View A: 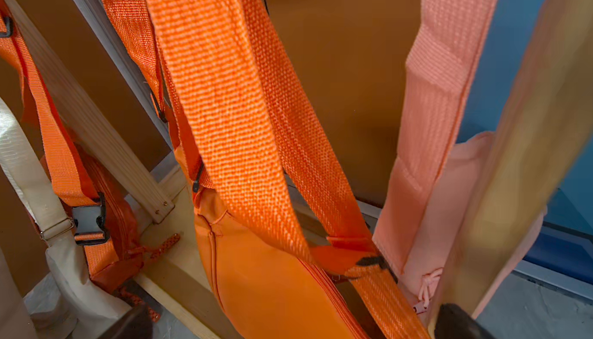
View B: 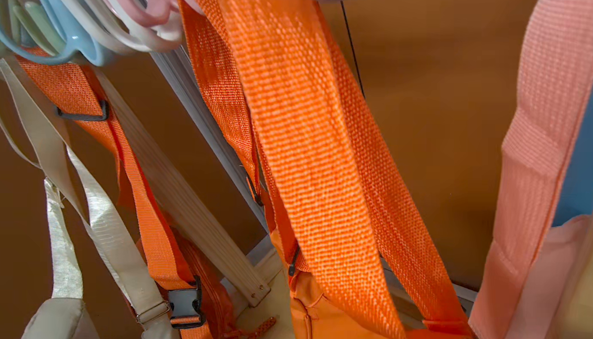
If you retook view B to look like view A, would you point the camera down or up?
Down.

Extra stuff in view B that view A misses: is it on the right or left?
Left.

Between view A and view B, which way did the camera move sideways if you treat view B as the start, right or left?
Right.

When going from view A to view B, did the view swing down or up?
Up.

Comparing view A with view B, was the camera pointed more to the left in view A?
No.

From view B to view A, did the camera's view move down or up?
Down.

